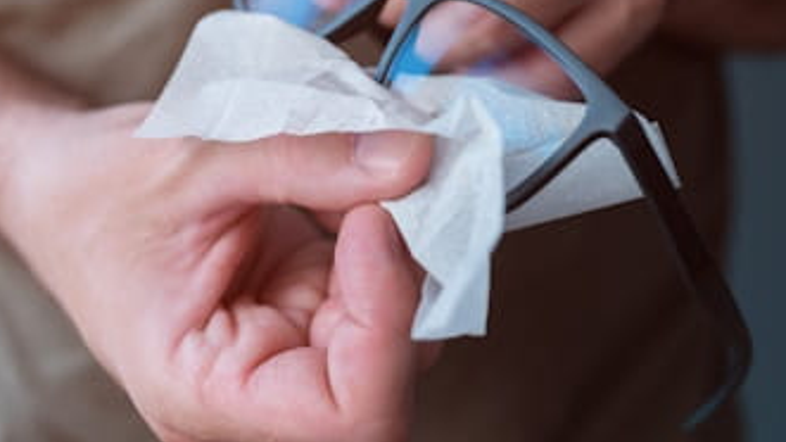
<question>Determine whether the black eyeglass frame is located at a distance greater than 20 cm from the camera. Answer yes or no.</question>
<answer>yes</answer>
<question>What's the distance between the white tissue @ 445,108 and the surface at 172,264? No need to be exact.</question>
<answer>10 cm</answer>
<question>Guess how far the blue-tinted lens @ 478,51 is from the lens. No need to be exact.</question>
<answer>62 cm</answer>
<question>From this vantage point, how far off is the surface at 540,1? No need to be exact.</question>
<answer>65 cm</answer>
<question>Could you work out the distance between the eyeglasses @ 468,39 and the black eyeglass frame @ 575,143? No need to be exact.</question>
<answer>10 cm</answer>
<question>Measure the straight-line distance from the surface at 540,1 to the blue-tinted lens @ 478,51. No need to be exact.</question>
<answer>4 cm</answer>
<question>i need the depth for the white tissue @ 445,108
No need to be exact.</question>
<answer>56 cm</answer>
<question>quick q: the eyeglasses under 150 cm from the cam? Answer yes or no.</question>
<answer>yes</answer>
